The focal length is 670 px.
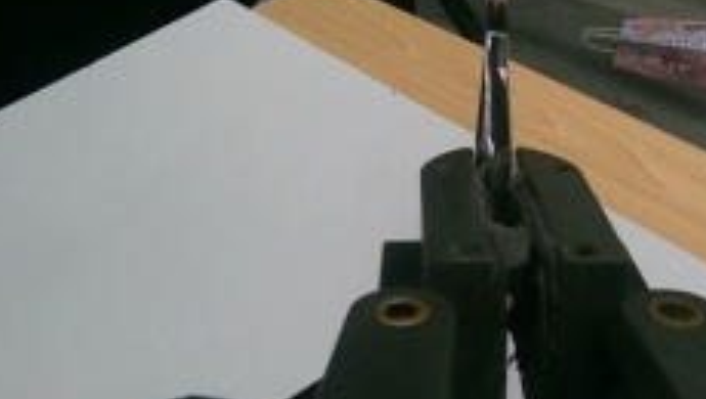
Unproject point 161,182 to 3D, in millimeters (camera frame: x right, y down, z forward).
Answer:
(-114, -11, 418)

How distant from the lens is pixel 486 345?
8.0 centimetres

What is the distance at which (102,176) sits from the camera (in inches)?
16.87

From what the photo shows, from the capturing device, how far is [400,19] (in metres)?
0.551

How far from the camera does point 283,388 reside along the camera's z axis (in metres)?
0.313

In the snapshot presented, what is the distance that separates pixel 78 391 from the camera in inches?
12.90

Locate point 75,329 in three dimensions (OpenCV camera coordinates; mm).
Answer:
(-137, 65, 352)

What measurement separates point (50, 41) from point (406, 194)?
81.0 centimetres

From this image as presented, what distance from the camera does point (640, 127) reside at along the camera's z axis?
1.401ft

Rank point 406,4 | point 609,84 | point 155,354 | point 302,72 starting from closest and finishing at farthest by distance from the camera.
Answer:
1. point 155,354
2. point 302,72
3. point 609,84
4. point 406,4

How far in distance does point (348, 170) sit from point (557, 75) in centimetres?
117.5

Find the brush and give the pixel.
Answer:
(495, 87)

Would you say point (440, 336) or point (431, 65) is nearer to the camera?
point (440, 336)

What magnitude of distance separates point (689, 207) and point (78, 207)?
1.185 feet

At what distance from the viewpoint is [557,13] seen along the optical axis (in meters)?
1.604

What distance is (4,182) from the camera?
43.5 cm

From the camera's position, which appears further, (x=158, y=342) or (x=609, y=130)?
(x=609, y=130)
